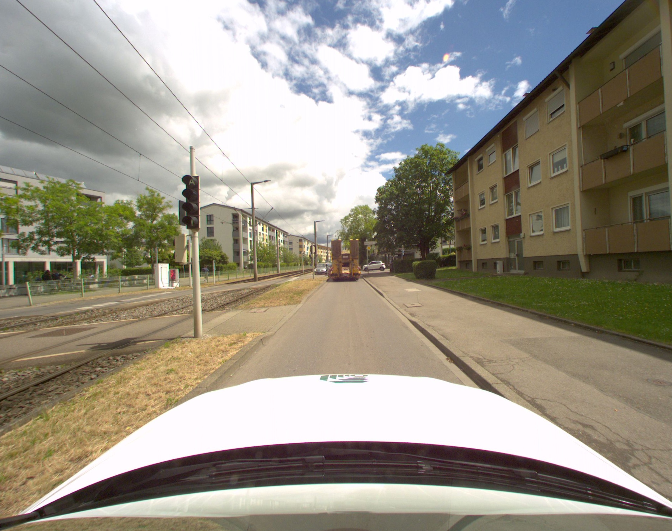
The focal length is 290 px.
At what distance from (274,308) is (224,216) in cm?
6145

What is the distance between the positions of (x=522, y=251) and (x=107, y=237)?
29603mm

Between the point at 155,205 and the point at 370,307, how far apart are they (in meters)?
27.6

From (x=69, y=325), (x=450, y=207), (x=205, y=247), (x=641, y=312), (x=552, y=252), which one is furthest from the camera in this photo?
(x=205, y=247)

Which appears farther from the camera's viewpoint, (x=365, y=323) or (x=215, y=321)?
(x=215, y=321)

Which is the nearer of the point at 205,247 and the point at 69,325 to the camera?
the point at 69,325

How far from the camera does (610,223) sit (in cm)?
1130

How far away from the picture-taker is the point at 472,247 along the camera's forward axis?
2405cm

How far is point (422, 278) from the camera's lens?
20.0 metres

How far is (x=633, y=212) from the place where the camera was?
1166 cm

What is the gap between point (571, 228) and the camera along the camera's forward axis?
44.4ft

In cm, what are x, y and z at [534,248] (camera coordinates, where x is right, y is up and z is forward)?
(1116, 95, 1642)

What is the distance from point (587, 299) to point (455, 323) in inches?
154

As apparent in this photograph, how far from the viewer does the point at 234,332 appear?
20.2 ft

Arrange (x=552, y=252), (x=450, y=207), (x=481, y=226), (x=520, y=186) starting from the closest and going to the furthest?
(x=552, y=252), (x=520, y=186), (x=481, y=226), (x=450, y=207)

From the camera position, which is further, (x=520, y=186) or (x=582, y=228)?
(x=520, y=186)

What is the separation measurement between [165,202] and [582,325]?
33.9 metres

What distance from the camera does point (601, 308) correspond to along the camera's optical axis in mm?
6365

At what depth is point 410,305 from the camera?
982cm

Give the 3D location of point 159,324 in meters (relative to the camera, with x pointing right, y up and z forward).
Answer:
(-4.70, -1.54, 7.93)

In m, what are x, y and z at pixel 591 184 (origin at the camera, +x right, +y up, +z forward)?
(10.65, 3.32, 12.10)

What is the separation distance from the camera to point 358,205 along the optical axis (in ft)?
190

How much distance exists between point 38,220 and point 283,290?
1669 centimetres
